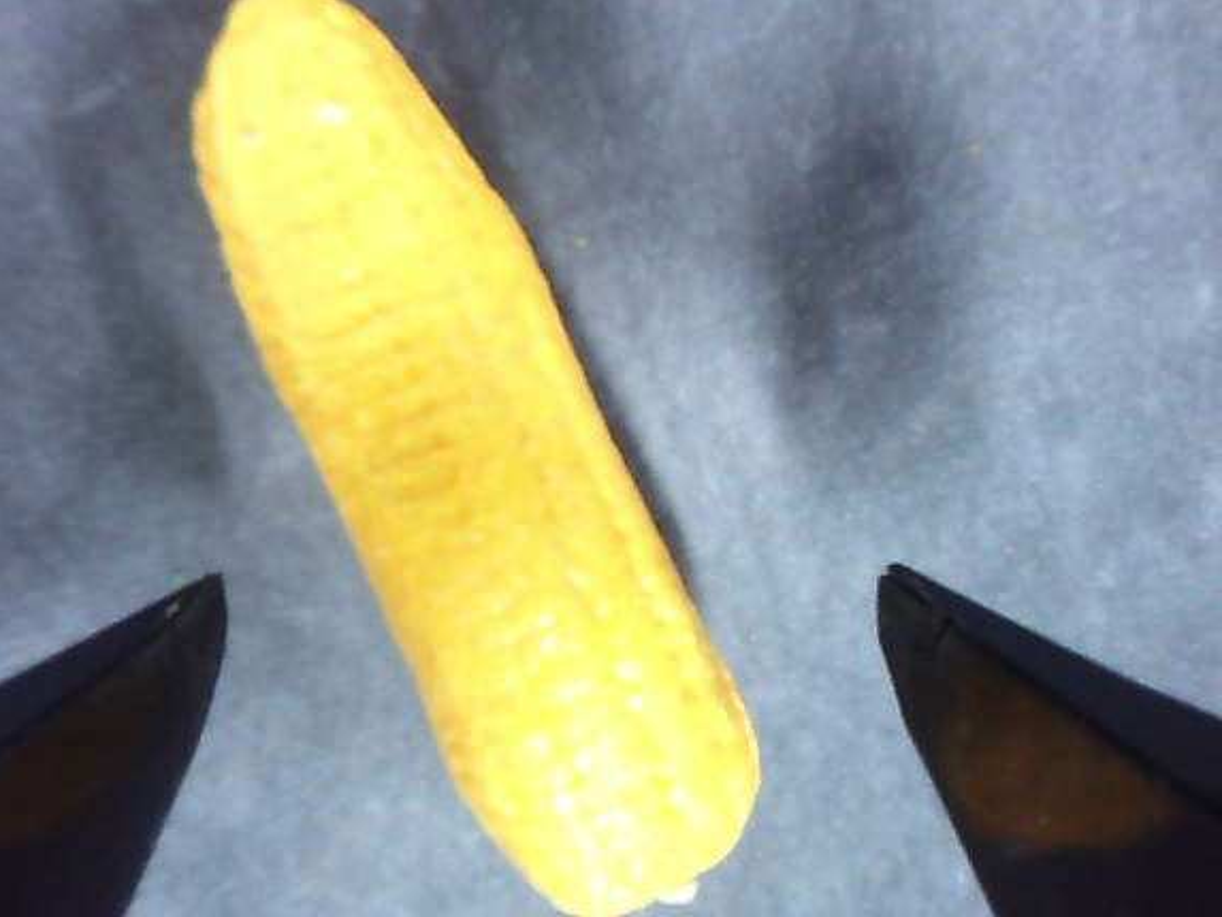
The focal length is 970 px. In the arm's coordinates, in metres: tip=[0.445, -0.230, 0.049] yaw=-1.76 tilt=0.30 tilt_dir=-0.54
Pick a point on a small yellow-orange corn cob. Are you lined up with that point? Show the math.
Small yellow-orange corn cob: pixel (476, 470)
Going straight down, the gripper lands at: (535, 551)
Error right in the image ≈ -0.011 m
Error up in the image ≈ 0.018 m
Image right, in the arm's axes = (cos(yaw), sin(yaw)) = (cos(-1.76), sin(-1.76)) = (-0.188, -0.982)
Image up, in the arm's axes = (-sin(yaw), cos(yaw)) = (0.982, -0.188)
Move = error right × image right + error up × image up = -0.011 × (-0.188, -0.982) + 0.018 × (0.982, -0.188) = (0.020, 0.007) m
Goal = tip + move = (0.445, -0.230) + (0.020, 0.007) = (0.465, -0.223) m
Distance to move = √(0.020² + 0.007²) = 0.021 m
Lined up (within 0.02 m)? 0.021 ≥ 0.02, so no
